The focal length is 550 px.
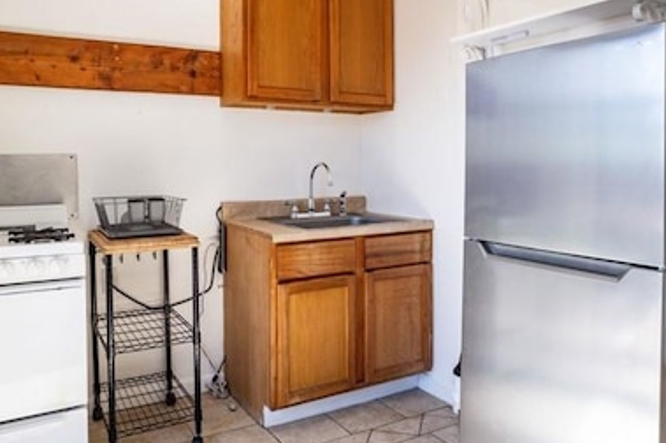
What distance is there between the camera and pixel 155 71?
275 cm

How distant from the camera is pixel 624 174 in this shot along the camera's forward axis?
1.42m

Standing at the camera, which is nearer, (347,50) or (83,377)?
(83,377)

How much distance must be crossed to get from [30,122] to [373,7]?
6.25 ft

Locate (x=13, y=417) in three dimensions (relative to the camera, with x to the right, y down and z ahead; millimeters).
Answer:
(-1138, 688, 1997)

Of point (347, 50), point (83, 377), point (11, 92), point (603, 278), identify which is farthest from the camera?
point (347, 50)

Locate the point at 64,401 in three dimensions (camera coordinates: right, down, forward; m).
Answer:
(-1.00, 0.66, 2.08)

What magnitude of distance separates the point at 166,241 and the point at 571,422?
1.62 meters

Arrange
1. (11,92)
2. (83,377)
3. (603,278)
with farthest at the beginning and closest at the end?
(11,92)
(83,377)
(603,278)

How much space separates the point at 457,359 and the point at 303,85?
1629 mm

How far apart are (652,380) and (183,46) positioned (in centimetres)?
253

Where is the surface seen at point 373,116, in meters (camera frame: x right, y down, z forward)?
(0.25, -0.66, 3.38)

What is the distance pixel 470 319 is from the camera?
1896 millimetres

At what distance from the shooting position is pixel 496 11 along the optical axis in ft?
8.27

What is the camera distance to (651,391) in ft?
4.63

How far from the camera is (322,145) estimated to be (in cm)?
337

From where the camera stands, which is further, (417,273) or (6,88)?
(417,273)

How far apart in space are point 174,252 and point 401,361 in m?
1.34

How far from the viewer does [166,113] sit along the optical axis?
286 cm

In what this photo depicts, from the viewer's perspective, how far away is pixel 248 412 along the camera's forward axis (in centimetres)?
287

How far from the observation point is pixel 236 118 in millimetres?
3074

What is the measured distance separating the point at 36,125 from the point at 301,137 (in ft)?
4.72

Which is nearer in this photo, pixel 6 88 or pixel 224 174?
pixel 6 88
